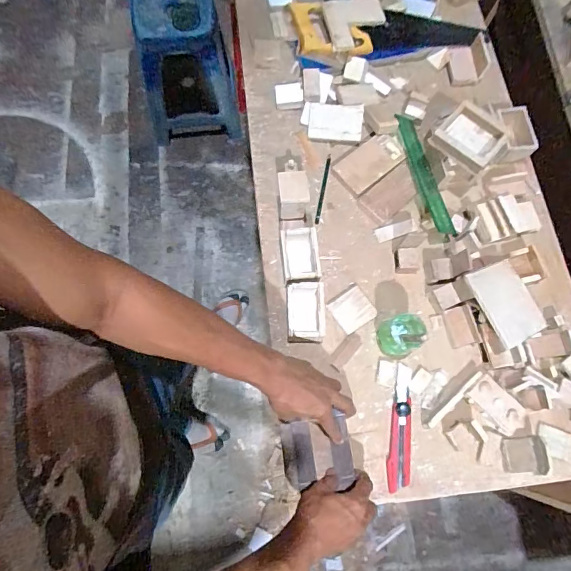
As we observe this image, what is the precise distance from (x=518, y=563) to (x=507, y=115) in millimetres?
1466

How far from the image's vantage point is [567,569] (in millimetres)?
1323

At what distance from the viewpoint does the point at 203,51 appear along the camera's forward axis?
1.396m

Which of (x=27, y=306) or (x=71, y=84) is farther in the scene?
(x=71, y=84)

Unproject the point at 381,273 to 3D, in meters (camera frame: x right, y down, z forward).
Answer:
(0.168, -0.021, 0.677)

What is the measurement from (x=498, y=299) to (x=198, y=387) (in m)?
1.070

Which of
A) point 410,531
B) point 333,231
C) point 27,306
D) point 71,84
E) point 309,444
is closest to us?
point 27,306

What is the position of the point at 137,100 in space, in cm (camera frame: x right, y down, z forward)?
(-62.8, -78.3, 164.0)

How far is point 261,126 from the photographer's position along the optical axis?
751mm

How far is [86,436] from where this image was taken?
34.9 centimetres

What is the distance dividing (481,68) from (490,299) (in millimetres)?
482

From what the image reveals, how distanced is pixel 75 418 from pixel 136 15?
1.422 meters

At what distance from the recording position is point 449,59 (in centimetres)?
77.7

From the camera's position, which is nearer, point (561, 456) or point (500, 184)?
point (561, 456)

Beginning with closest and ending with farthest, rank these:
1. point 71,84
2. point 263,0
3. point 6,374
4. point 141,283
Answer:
point 6,374 < point 141,283 < point 263,0 < point 71,84

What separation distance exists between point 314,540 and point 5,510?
0.328 metres

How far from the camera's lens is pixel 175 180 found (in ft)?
5.294

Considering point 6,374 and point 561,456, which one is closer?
point 6,374

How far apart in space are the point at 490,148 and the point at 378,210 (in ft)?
0.663

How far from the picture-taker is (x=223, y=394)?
4.589ft

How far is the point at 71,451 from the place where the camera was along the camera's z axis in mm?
326

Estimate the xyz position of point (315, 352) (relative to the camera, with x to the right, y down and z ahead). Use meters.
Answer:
(0.049, 0.110, 0.635)

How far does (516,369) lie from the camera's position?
62.2 cm
